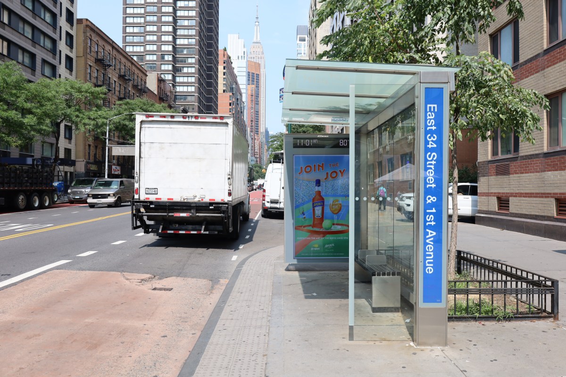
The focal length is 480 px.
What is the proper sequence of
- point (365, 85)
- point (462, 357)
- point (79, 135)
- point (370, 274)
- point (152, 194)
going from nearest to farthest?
1. point (462, 357)
2. point (365, 85)
3. point (370, 274)
4. point (152, 194)
5. point (79, 135)

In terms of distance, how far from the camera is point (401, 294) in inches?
239

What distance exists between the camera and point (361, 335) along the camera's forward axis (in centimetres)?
518

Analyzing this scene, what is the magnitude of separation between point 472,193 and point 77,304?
19659mm

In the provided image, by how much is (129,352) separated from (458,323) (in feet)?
12.5

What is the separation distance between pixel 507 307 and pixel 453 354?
2106mm

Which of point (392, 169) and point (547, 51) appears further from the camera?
point (547, 51)

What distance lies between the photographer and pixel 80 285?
805 centimetres

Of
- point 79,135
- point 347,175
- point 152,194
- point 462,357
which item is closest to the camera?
point 462,357

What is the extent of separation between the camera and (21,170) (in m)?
26.6

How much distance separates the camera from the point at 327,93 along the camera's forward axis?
21.7ft

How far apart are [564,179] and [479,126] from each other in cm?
826

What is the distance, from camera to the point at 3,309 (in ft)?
21.1

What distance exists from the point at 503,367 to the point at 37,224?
18305 millimetres

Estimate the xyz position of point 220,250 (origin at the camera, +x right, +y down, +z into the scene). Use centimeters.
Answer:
(-168, 165, 1271)

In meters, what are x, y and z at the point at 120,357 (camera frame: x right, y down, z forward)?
(-1.66, 1.72, 4.87)

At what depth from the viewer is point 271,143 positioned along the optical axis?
61188 mm

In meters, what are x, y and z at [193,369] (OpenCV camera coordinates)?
(-0.84, 1.69, 4.44)

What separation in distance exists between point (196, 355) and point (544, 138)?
1389 cm

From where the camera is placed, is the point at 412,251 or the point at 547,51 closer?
the point at 412,251

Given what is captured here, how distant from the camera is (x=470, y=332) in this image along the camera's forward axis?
212 inches

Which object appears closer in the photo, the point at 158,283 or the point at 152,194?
the point at 158,283

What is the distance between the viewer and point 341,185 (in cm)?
923
